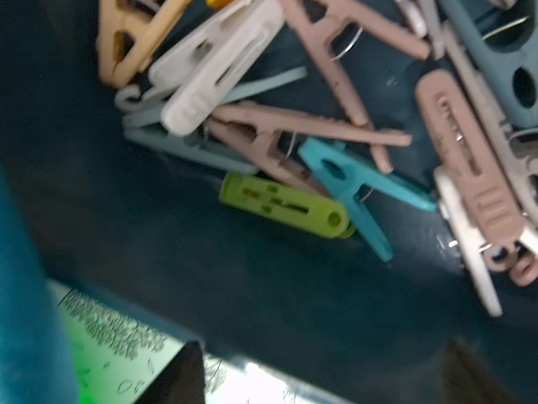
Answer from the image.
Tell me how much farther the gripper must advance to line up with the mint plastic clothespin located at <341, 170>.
Around 6.4 cm to go.

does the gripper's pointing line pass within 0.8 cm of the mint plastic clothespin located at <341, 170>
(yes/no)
No.

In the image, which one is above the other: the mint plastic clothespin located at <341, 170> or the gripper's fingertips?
In the image, the mint plastic clothespin located at <341, 170> is above the gripper's fingertips.

